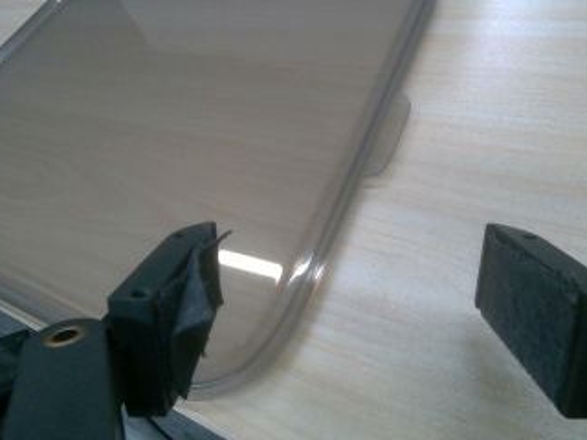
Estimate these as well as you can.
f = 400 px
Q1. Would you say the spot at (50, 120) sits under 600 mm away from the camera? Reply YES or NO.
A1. YES

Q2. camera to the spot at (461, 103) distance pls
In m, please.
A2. Around 0.168 m

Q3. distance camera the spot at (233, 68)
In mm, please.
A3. Around 232 mm

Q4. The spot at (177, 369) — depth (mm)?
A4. Around 76 mm

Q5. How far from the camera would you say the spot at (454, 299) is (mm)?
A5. Around 133 mm

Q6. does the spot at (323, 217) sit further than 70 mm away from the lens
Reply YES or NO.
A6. YES

